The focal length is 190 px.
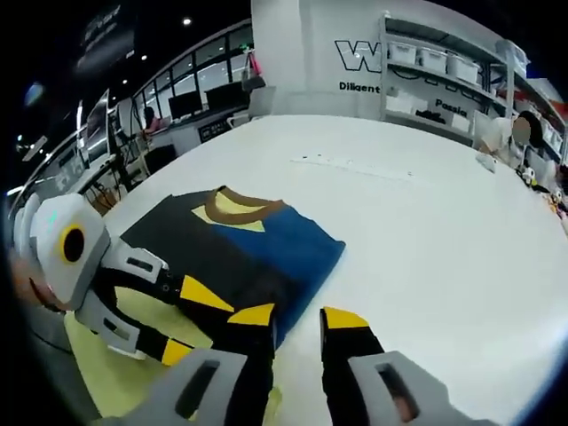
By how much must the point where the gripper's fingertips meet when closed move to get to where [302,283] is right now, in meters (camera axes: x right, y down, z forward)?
(-0.005, 0.000, 0.036)

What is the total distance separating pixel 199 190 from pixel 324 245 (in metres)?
0.272

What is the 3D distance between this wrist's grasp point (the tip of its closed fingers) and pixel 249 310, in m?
0.051

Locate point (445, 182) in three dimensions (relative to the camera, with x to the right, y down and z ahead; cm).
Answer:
(32.3, -8.6, 30.0)

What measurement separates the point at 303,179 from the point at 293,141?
24.1 cm

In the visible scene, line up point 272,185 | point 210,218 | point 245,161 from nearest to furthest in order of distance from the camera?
point 210,218, point 272,185, point 245,161

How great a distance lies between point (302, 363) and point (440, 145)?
0.789 m

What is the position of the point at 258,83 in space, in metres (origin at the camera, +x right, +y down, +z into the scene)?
(-0.473, -1.790, 1.905)

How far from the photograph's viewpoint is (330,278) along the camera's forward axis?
174mm

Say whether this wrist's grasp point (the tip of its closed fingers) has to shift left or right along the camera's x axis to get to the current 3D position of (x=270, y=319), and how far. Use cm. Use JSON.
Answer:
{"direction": "left", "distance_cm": 2.4}

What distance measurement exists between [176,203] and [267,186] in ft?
0.572

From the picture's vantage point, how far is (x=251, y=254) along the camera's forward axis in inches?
7.80

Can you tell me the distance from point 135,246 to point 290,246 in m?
0.242

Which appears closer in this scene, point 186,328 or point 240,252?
point 186,328

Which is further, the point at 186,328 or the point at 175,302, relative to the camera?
the point at 186,328

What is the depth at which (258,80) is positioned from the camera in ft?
6.148

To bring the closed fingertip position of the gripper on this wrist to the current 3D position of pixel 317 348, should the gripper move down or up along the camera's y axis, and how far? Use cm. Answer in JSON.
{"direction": "down", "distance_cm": 4.4}

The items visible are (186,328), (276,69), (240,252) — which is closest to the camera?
(186,328)

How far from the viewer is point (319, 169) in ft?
1.137

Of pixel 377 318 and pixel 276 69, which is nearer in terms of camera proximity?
pixel 377 318

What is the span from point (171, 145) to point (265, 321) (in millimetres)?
2558

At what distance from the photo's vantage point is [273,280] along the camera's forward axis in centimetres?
17.0

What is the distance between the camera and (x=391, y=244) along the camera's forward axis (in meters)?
0.197

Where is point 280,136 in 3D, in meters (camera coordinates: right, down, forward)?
(-0.049, -0.278, 0.558)

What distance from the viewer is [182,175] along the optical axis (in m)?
0.410

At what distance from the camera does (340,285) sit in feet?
0.547

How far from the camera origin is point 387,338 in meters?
0.120
